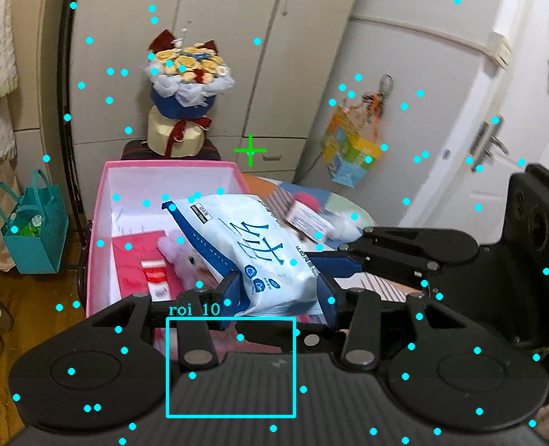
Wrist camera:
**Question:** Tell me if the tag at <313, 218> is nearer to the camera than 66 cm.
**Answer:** yes

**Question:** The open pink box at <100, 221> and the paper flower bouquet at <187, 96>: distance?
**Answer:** 47.8 cm

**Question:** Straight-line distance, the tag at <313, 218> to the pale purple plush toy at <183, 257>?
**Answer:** 24.7 cm

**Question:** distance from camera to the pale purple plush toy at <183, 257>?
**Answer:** 35.8 cm

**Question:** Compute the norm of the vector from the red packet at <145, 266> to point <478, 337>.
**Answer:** 37.8 cm

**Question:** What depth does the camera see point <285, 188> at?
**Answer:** 64.4 cm

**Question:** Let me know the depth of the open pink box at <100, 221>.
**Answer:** 29.5 cm

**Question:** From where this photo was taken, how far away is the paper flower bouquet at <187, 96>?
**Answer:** 64.1 cm

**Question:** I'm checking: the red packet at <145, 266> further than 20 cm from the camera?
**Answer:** yes

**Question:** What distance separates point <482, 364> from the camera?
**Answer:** 4.8 cm

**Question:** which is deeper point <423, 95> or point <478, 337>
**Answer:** point <423, 95>

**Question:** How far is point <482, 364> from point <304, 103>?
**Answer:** 125.4 cm

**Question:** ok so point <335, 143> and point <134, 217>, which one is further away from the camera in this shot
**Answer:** point <335, 143>

